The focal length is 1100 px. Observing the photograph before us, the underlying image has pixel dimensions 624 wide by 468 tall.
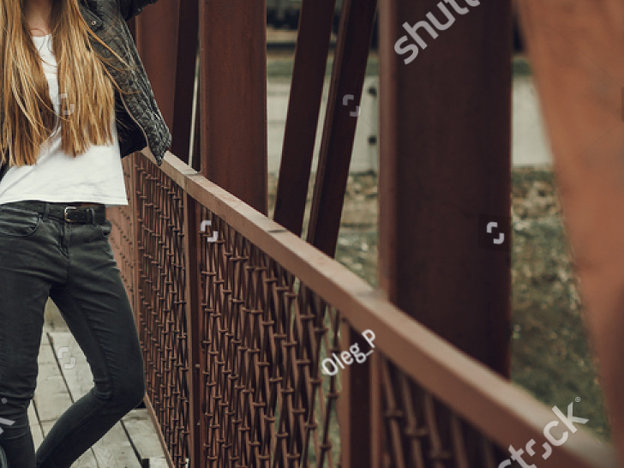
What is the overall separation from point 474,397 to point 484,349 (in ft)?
1.55

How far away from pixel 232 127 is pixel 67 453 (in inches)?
39.6

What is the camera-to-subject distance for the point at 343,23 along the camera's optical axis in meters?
2.37

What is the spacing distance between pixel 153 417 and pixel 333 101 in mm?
2230

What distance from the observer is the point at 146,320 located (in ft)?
14.3

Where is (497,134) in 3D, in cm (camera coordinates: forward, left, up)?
(160, -26, 14)

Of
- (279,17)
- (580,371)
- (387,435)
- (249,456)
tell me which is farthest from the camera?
(279,17)

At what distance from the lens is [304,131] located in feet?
9.35

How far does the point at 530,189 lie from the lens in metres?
22.1

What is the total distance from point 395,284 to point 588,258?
2.09 feet

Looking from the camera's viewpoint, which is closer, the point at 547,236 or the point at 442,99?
the point at 442,99

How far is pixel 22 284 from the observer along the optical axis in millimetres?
2561

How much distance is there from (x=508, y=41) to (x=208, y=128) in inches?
62.1

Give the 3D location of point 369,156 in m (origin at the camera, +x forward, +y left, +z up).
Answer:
(20.63, -1.05, 1.43)

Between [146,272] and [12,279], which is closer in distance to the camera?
[12,279]

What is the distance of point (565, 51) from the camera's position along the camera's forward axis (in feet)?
3.28

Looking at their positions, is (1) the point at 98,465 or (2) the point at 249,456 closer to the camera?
(2) the point at 249,456

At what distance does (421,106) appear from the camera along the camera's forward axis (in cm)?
153

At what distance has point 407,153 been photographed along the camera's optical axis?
5.01 feet

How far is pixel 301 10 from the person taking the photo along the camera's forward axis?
2.63 m

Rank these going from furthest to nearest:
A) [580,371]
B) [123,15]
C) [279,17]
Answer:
[279,17] > [580,371] > [123,15]

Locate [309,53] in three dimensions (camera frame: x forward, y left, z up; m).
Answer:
(2.75, 0.01, 0.45)

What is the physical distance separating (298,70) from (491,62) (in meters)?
1.25
